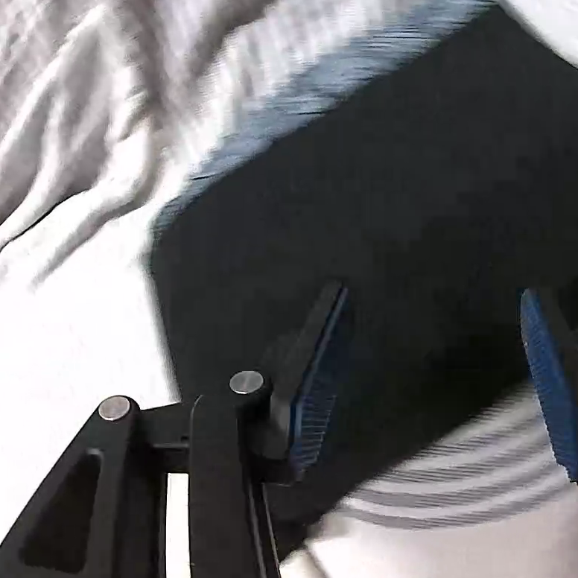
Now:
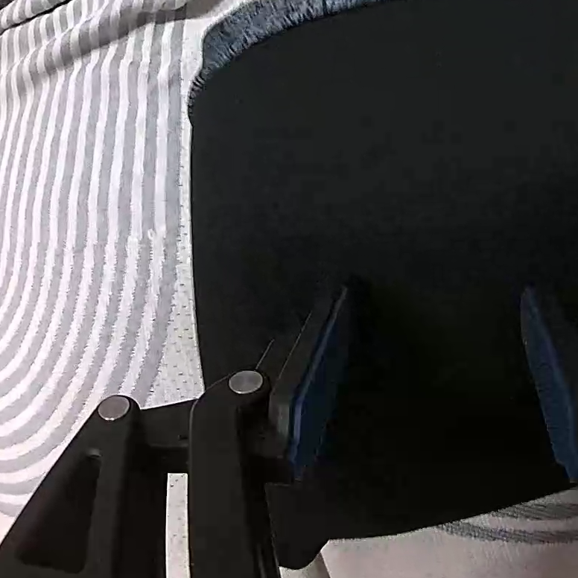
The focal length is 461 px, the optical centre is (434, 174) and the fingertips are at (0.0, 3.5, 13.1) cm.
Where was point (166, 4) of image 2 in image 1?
[120, 200]
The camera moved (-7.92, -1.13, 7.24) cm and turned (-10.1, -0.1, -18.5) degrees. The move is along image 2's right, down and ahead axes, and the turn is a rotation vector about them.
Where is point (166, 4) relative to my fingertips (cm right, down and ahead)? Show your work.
In image 1: (120, 200)
Lens distortion: too large to triangulate
Depth ~ 22.6 cm
Right of the camera ~ -15.9 cm
Down from the camera ~ -10.1 cm
From the fingertips = (right, down, depth) - fingertips = (-15.9, -10.1, 22.6) - (0.0, 3.5, 13.1) = (-15.9, -13.6, 9.5) cm
Between the fingers? no
